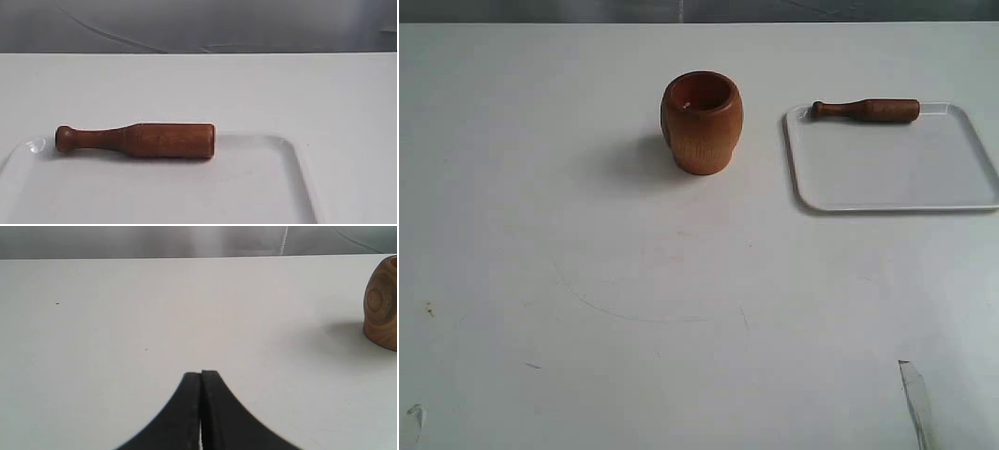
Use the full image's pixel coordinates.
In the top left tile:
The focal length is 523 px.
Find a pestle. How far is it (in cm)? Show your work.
Position in the image: (135, 140)
Edge pixels: (55, 139), (214, 142)
Apparent size = √((214 − 55)² + (142 − 139)²) = 159 px
Actual size ≈ 15.0 cm
Distance = focal length × actual size / apparent size = 523 × 15.0 / 159 = 49.3 cm
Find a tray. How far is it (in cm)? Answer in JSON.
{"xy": [142, 216], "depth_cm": 42.1}
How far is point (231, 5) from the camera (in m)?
0.770
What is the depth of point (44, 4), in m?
0.775
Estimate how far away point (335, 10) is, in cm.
77.2
